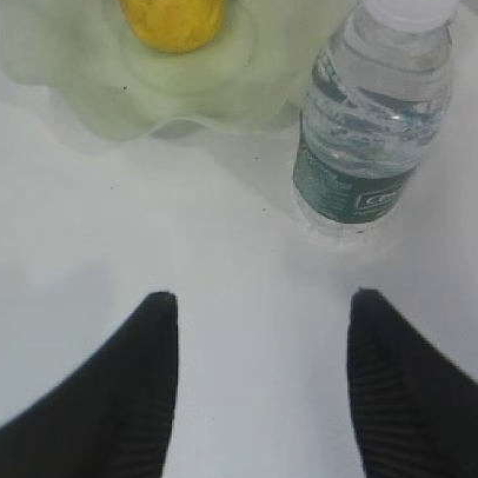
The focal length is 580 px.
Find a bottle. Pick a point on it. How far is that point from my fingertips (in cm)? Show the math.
Where the fingertips would meet: pixel (262, 333), depth ≈ 12.0 cm
Bottle: pixel (378, 93), depth ≈ 21.4 cm
Ahead = object depth - fingertip depth = 21.4 - 12.0 = 9.4 cm
Right of the fingertips ≈ 4.4 cm
Down from the fingertips ≈ -6.4 cm
Distance = √(ahead² + right² + down²) = √(9.4² + 4.4² + (-6.4)²) = 12.2 cm
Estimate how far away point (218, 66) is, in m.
0.377
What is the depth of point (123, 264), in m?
0.320
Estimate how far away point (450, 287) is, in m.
0.314
